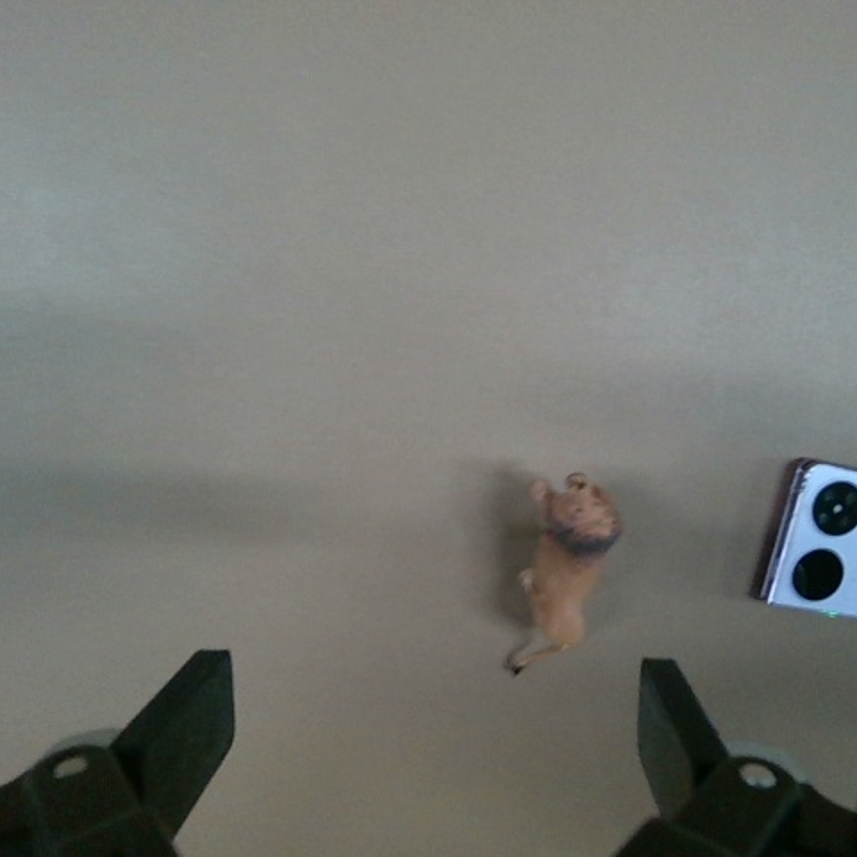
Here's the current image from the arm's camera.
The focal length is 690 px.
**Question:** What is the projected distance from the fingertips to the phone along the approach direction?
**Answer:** 221 mm

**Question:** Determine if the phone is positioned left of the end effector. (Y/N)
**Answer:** N

